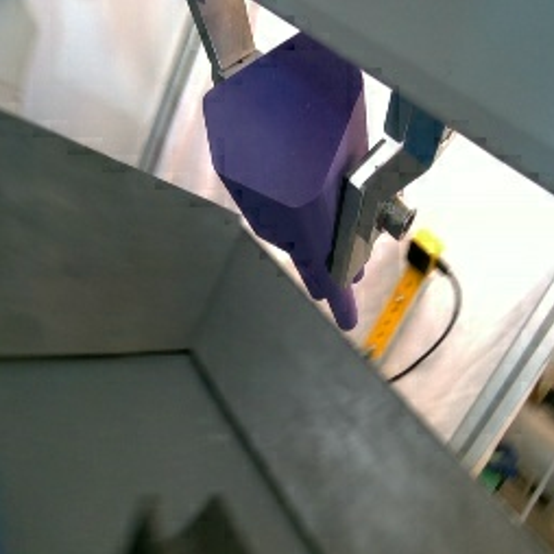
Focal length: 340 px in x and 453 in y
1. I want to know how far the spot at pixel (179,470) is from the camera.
About 39.0cm.
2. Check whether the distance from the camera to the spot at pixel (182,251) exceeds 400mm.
Yes
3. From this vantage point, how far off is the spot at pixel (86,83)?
I'd say 84.6cm.
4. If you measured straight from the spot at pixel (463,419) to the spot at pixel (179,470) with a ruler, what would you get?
About 42.8cm apart.
